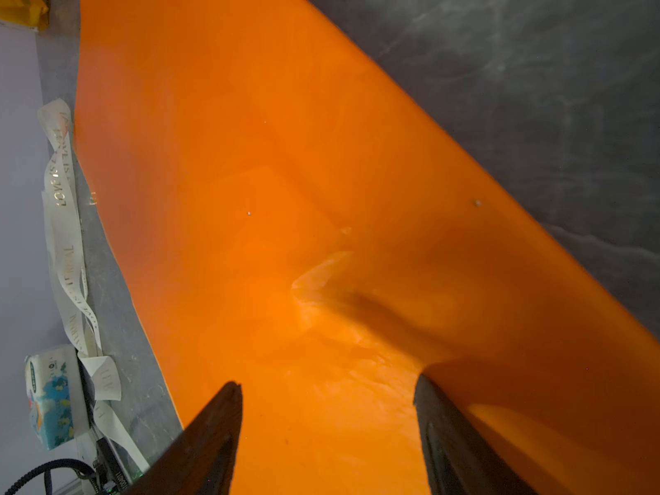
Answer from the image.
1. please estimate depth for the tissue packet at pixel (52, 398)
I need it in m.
Roughly 0.451 m.
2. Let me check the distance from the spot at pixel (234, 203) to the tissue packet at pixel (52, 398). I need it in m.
Roughly 0.569 m.
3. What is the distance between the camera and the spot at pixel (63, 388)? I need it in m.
Roughly 0.463 m.
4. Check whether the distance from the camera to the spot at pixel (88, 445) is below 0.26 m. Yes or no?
No.
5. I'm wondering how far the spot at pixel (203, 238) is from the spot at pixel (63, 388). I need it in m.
Roughly 0.530 m.
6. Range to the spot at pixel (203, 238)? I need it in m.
Roughly 0.154 m.
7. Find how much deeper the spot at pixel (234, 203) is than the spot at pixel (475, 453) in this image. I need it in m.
Roughly 0.064 m.
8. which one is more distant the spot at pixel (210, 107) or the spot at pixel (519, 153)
The spot at pixel (210, 107).
